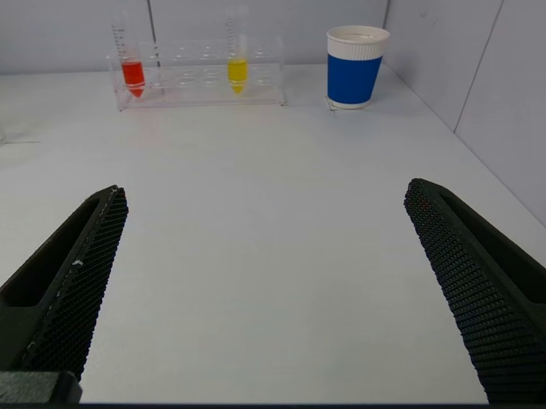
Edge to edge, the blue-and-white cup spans 0.06 m.
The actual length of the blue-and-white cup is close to 0.11 m.
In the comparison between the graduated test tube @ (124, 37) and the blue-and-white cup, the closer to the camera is the blue-and-white cup.
